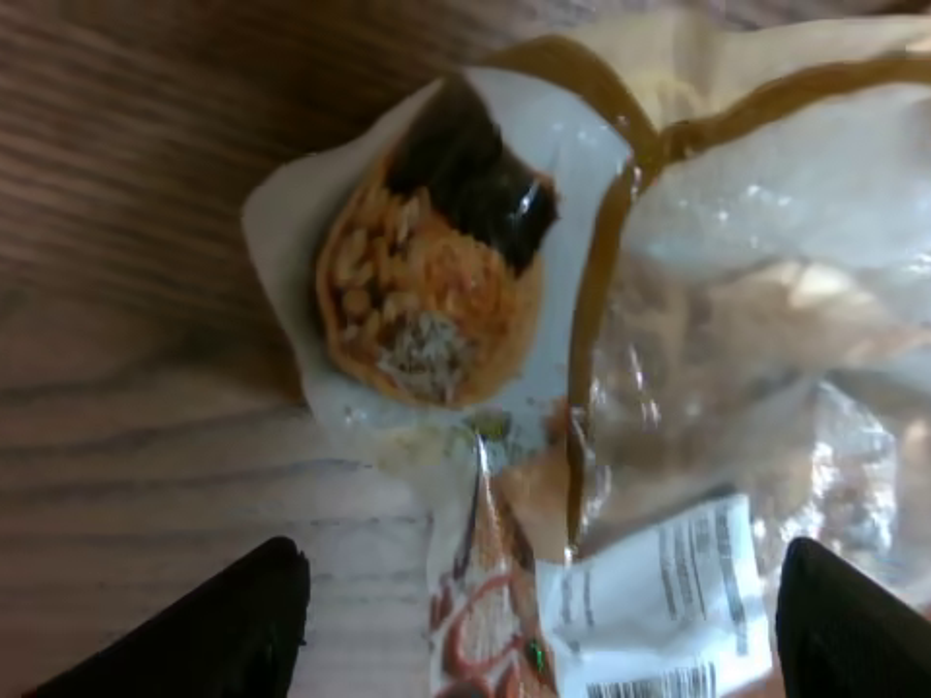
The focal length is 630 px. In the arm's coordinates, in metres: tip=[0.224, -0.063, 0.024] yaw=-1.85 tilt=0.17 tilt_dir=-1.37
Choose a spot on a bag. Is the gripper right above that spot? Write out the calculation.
Bag: at (772, 379)
Where the gripper would land: (523, 542)
Offset right in the image: about 0.042 m
Offset up in the image: about 0.024 m
Image right, in the arm's axes = (cos(yaw), sin(yaw)) = (cos(-1.85), sin(-1.85)) = (-0.276, -0.961)
Image up, in the arm's axes = (-sin(yaw), cos(yaw)) = (0.961, -0.276)
Move = offset right * image right + offset up * image up = 0.042 * (-0.276, -0.961) + 0.024 * (0.961, -0.276) = (0.011, -0.047) m
Goal = tip + move = (0.224, -0.063) + (0.011, -0.047) = (0.235, -0.110) m
Length of the move = sqrt(0.011^2 + (-0.047)^2) = 0.048 m
Lined up (within 0.02 m)? 0.048 >= 0.02, so no
